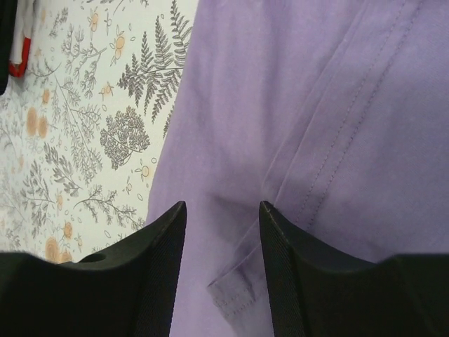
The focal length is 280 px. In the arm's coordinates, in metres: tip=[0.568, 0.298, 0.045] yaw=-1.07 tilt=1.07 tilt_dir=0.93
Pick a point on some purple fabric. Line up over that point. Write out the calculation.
Purple fabric: at (312, 107)
Going straight down, the gripper lands at: (241, 205)
Gap right in the image ≈ 0.045 m
Gap up in the image ≈ 0.051 m
Image right, in the arm's axes = (cos(yaw), sin(yaw)) = (cos(-1.07), sin(-1.07)) = (0.480, -0.877)
Image up, in the arm's axes = (-sin(yaw), cos(yaw)) = (0.877, 0.480)
Move = gap right × image right + gap up × image up = 0.045 × (0.480, -0.877) + 0.051 × (0.877, 0.480) = (0.066, -0.015) m
Target = tip + move = (0.568, 0.298) + (0.066, -0.015) = (0.634, 0.283) m
Distance to move = √(0.066² + (-0.015)²) = 0.068 m
Already lined up (within 0.02 m)? 0.068 ≥ 0.02, so no
